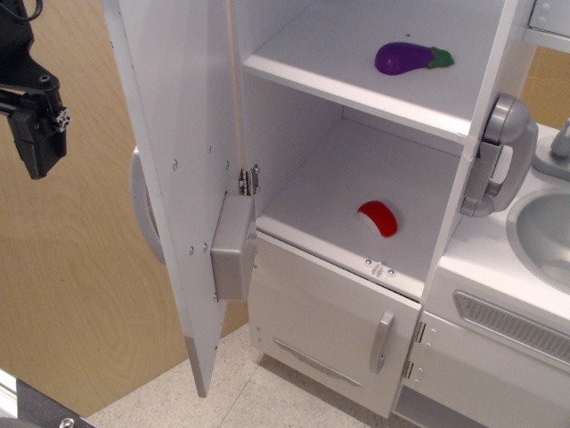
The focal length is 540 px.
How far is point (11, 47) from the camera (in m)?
0.291
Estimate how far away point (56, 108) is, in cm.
28.9
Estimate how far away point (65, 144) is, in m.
0.324
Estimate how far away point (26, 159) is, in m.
0.307
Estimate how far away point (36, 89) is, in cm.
27.4
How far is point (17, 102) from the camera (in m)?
0.293
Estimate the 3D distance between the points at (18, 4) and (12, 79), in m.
0.044
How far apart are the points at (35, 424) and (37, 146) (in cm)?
14.3
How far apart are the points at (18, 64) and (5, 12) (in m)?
0.026
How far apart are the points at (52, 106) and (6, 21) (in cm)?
4.9
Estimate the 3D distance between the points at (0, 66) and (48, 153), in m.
0.056
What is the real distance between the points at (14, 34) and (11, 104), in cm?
3.8
